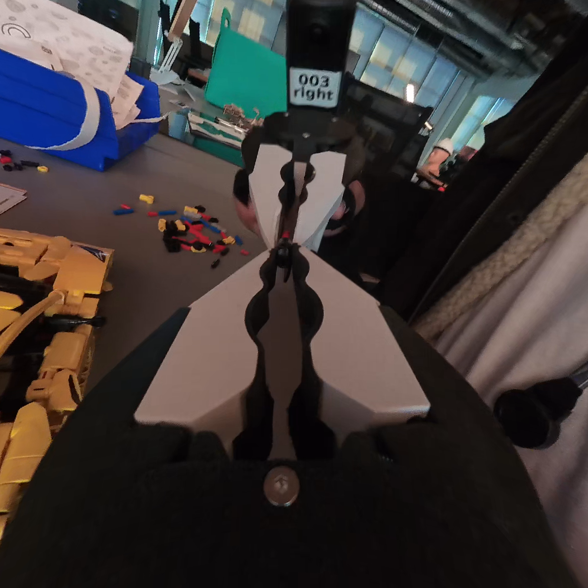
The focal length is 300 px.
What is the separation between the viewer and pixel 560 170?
19.3 centimetres

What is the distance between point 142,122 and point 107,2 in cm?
650.1

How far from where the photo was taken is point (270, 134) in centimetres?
22.1

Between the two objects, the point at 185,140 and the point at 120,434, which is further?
the point at 185,140

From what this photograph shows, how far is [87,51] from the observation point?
1.349 ft

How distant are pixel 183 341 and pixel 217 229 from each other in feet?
1.077

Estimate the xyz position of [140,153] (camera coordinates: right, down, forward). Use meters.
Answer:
(-0.260, -0.238, 0.485)

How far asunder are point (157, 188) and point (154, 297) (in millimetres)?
233

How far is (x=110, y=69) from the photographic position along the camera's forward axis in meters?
0.409

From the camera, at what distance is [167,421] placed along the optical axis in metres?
0.064

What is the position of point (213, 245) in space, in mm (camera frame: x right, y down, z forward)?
(-97, -60, 351)

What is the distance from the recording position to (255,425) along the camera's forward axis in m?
0.209

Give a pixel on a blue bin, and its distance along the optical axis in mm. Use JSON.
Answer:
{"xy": [29, 95], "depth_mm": 323}

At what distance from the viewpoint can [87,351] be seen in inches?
6.74

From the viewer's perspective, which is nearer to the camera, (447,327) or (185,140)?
(447,327)

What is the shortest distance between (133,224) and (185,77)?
2884mm

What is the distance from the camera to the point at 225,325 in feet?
0.288

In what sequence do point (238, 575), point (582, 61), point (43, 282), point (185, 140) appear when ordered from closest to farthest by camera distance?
point (238, 575), point (43, 282), point (582, 61), point (185, 140)
